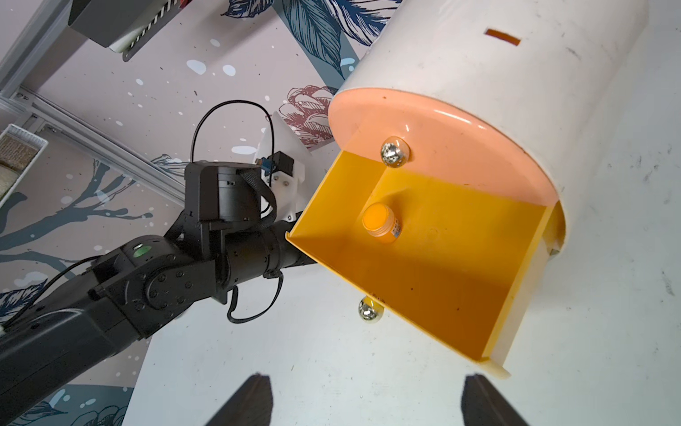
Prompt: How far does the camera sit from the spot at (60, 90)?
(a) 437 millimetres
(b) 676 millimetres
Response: b

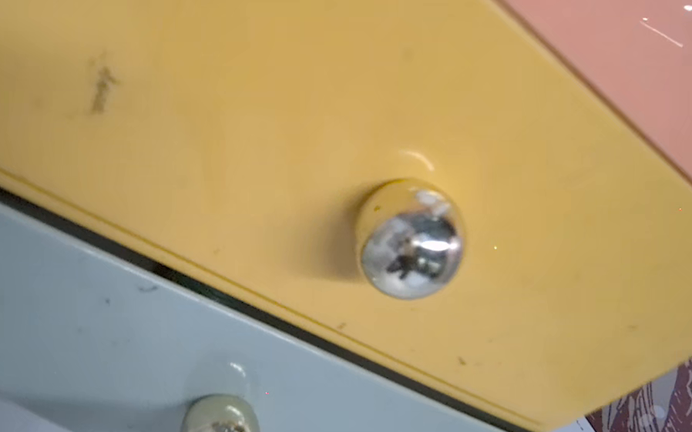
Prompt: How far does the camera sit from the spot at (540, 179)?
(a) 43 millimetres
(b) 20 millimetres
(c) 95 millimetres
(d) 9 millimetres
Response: c

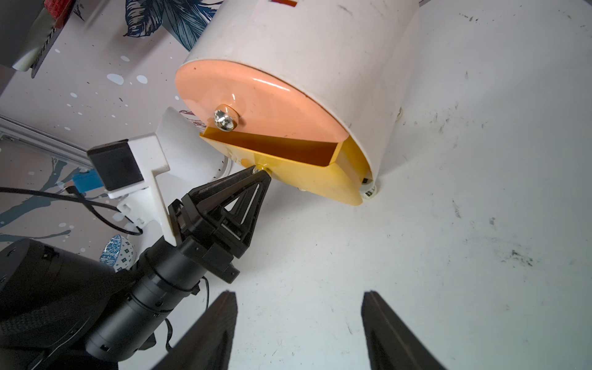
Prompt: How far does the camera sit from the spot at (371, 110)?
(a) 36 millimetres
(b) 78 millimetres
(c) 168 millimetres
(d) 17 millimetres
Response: c

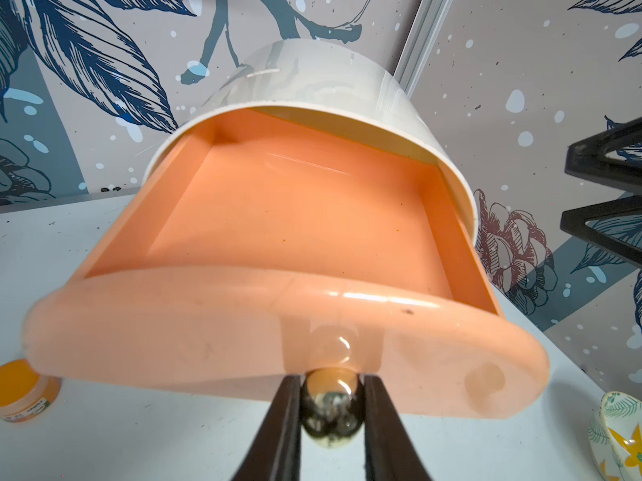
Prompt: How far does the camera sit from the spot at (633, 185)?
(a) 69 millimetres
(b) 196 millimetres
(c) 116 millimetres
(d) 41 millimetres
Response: c

